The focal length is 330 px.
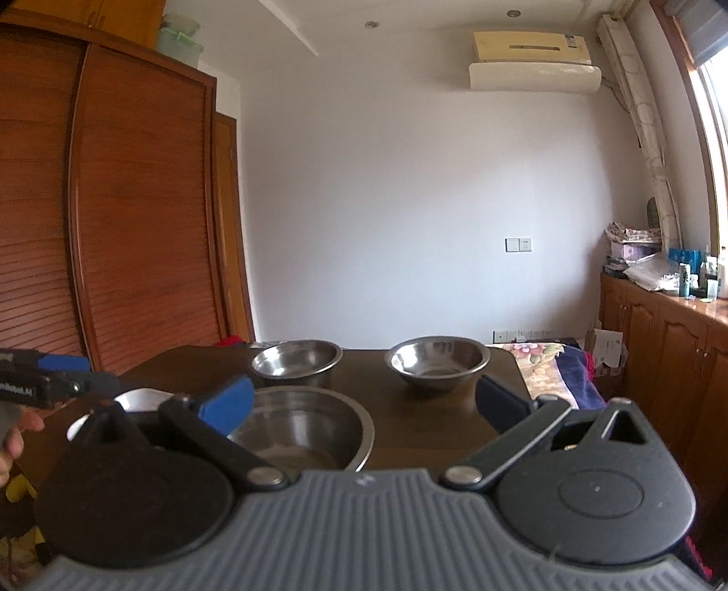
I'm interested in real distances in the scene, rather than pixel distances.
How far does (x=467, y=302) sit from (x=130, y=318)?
1751 mm

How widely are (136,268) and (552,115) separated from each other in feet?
7.299

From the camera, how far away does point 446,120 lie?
70.06 inches

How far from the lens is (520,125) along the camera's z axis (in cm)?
165.9

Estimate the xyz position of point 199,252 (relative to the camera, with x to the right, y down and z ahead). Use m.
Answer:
(-0.699, -0.183, 1.230)

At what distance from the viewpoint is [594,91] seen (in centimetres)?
139.7

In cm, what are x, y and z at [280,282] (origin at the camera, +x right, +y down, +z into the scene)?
(-64.4, -10.4, 230.1)

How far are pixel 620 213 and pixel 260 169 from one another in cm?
241.7

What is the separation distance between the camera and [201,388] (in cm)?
41.5

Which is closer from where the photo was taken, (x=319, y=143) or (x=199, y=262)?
(x=199, y=262)

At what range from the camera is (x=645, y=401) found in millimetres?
1087

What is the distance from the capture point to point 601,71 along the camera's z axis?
1356 millimetres

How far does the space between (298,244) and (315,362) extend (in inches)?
73.86

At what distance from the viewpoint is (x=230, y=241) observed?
208.1 centimetres

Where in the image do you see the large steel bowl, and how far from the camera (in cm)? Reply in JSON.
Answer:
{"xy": [313, 424], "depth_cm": 26.9}

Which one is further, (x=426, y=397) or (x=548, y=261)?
(x=548, y=261)

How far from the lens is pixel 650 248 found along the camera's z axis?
1325 millimetres

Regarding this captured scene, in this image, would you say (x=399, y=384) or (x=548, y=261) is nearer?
(x=399, y=384)
